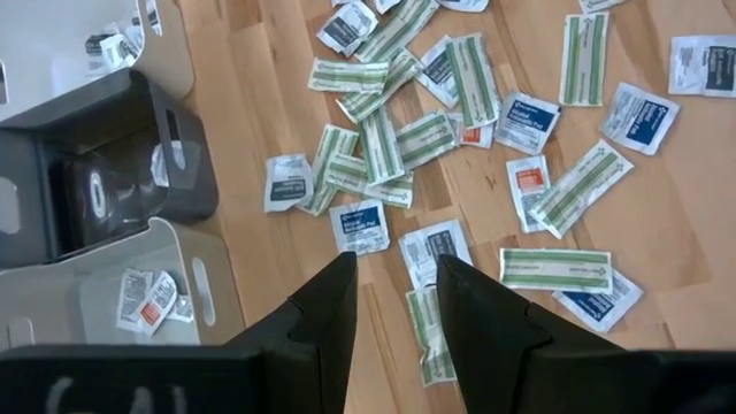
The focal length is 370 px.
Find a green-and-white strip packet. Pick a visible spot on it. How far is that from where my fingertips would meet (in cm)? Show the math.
Where the fingertips would meet: pixel (404, 275), depth ≈ 11.0 cm
Green-and-white strip packet: pixel (602, 167), depth ≈ 31.1 cm
Ahead = object depth − fingertip depth = 31.1 − 11.0 = 20.1 cm
Right of the fingertips ≈ 18.5 cm
Down from the fingertips ≈ -5.5 cm
Distance = √(ahead² + right² + down²) = √(20.1² + 18.5² + (-5.5)²) = 27.9 cm
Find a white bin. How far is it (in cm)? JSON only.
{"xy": [47, 27], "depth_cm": 40.7}
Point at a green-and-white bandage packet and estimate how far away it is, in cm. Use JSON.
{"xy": [587, 27], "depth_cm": 32.9}
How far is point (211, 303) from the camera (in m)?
0.311
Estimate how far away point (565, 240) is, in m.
0.309
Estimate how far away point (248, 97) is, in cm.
38.8
